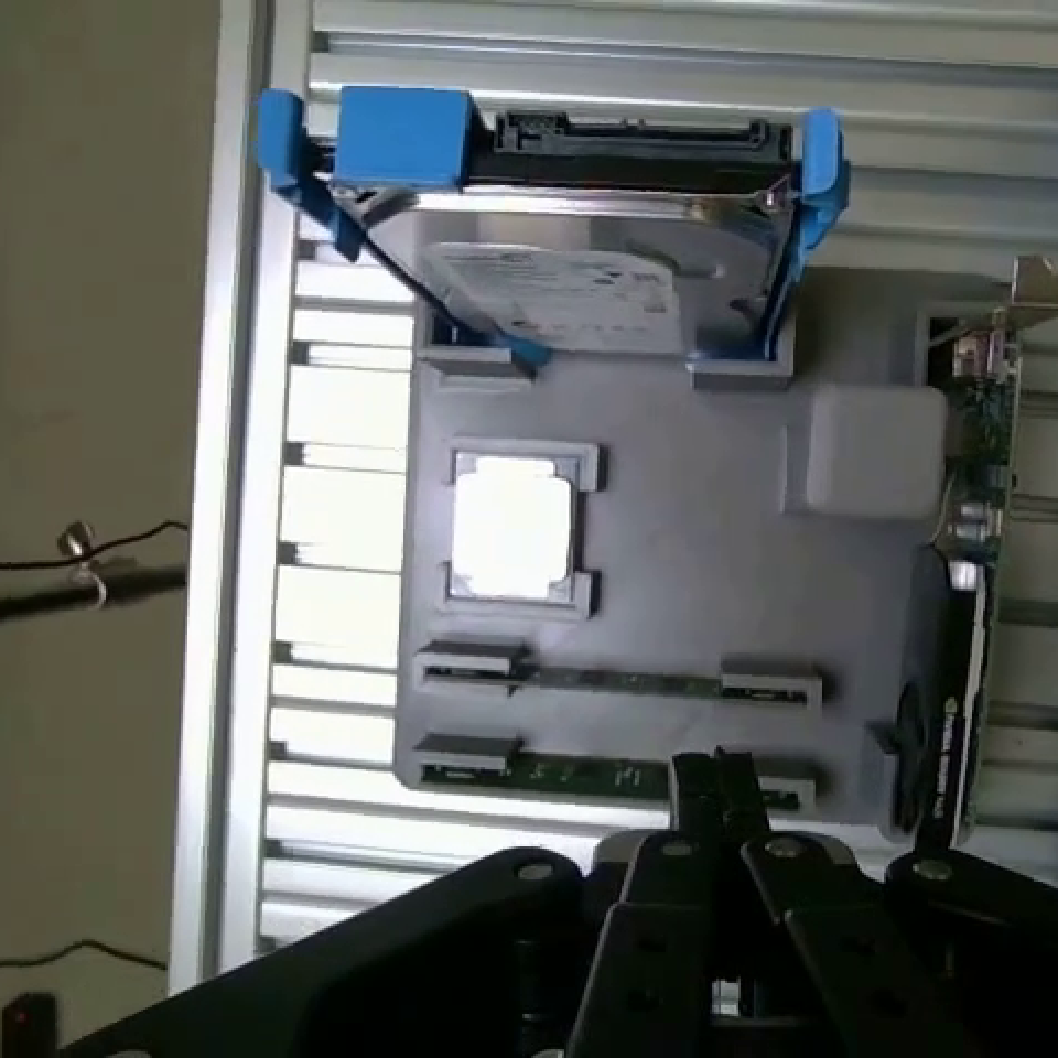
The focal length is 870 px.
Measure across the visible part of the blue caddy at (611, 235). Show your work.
Real size ≈ 11.2 cm
Opposite edges: (318, 220), (814, 247)
Size in the image = √((814 − 318)² + (247 − 220)²) = 497 px
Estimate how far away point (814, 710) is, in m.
0.30
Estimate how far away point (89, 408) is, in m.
1.23
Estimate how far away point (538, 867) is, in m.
0.10
